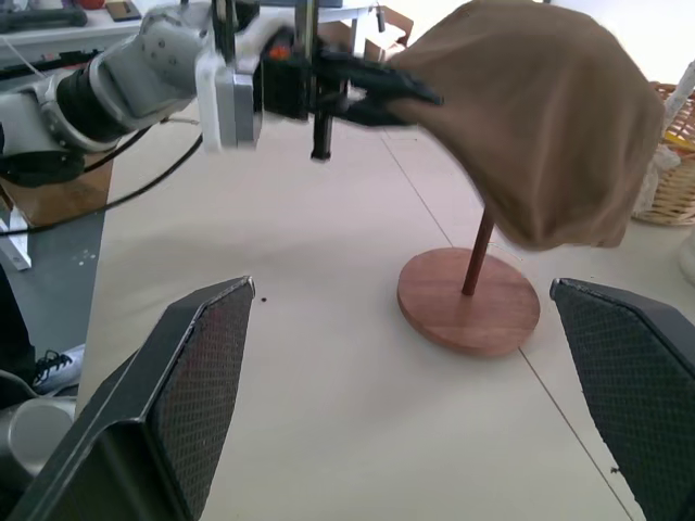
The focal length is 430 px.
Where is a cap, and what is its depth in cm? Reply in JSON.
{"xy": [543, 121], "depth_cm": 26.9}
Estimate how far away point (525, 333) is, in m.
0.397
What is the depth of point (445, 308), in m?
0.413
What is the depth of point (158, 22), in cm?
29.5
